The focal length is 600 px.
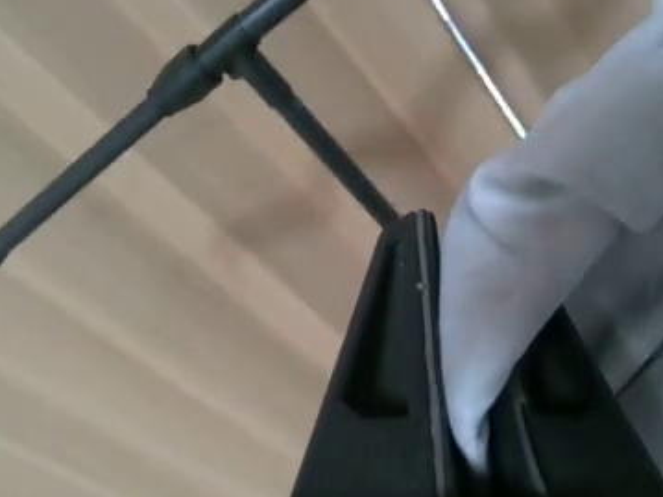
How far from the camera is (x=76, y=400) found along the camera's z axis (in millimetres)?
941

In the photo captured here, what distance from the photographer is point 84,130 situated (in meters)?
0.696

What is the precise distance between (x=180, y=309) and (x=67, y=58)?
1.172 ft

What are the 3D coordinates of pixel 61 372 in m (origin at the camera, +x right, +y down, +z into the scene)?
(-0.385, 0.179, 0.907)

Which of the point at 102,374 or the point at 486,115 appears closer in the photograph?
the point at 486,115

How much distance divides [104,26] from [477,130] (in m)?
0.428

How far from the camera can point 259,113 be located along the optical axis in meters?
0.699

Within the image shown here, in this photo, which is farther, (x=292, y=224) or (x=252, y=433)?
(x=252, y=433)

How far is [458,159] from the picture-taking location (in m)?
0.771

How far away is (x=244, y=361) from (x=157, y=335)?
0.435ft

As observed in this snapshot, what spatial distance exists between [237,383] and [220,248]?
0.848 ft

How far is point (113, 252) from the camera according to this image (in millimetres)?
801

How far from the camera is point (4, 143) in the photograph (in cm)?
71.4

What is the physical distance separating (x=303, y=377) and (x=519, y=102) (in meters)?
0.535

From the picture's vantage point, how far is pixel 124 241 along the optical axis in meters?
0.795

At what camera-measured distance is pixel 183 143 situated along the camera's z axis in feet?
2.341

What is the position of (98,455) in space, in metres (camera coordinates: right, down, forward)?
(-0.375, 0.337, 1.014)

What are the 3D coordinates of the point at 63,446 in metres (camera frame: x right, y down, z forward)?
(-0.419, 0.313, 0.991)

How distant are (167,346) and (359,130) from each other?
0.427m

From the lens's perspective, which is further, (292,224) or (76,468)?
(76,468)

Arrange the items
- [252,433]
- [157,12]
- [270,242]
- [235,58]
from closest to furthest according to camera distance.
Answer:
[235,58] → [157,12] → [270,242] → [252,433]

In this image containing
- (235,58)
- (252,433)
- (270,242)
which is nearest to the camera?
(235,58)

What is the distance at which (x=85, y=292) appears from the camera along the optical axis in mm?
829
